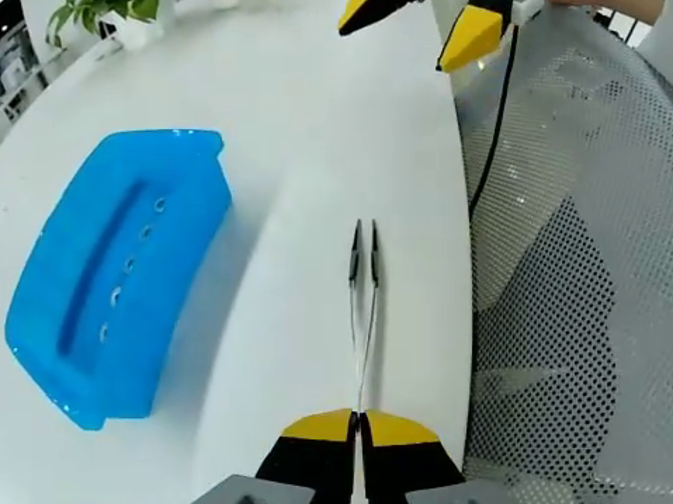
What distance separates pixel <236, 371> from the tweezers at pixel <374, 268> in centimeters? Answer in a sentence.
distance from pixel <236, 371> to the tweezers at pixel <374, 268> is roughly 9.5 cm
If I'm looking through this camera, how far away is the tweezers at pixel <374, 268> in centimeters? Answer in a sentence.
The distance between the camera and the tweezers at pixel <374, 268> comes out to 16.6 cm.
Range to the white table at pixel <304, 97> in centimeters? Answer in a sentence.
The white table at pixel <304, 97> sits 25.8 cm from the camera.
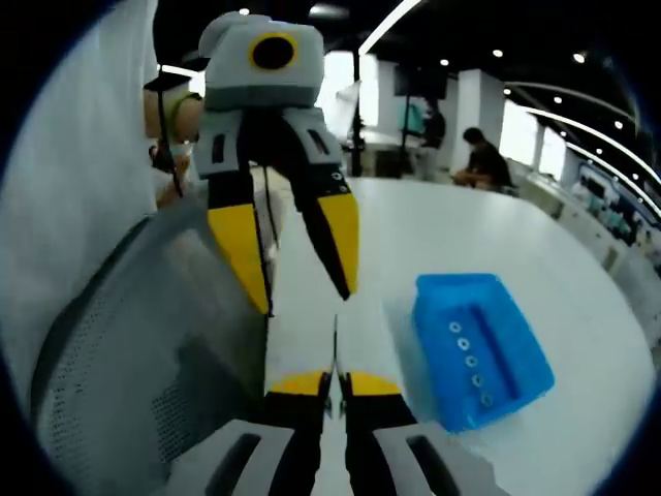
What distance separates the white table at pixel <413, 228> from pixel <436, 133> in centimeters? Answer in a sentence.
distance from the white table at pixel <413, 228> to pixel <436, 133> is roughly 218.6 cm
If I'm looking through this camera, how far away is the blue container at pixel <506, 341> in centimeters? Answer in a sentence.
The distance between the camera and the blue container at pixel <506, 341> comes out to 18.9 cm.
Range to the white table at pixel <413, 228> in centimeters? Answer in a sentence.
The white table at pixel <413, 228> sits 43.2 cm from the camera.
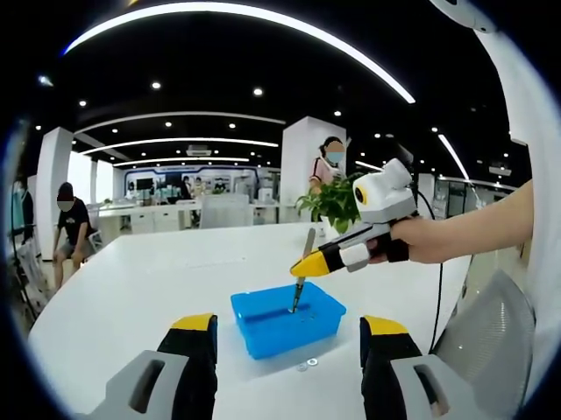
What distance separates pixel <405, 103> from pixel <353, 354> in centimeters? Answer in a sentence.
distance from pixel <405, 103> to pixel <353, 354> is roughly 350.6 cm
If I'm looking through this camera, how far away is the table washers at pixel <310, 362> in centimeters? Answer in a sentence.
The distance between the camera and the table washers at pixel <310, 362> comes out to 21.8 cm.
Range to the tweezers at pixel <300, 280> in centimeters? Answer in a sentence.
The tweezers at pixel <300, 280> sit 23.8 cm from the camera.
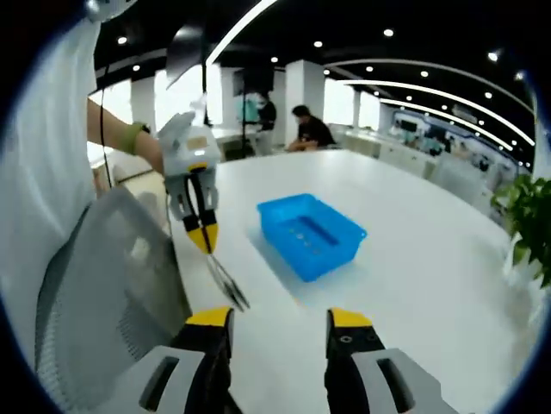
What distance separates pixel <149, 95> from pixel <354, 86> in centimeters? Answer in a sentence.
distance from pixel <149, 95> to pixel <354, 86> is roughly 585.1 cm
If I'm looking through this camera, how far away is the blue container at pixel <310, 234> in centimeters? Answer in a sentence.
The distance between the camera and the blue container at pixel <310, 234> comes out to 35.0 cm.
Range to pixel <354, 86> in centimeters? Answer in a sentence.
Pixel <354, 86> sits 441.0 cm from the camera.
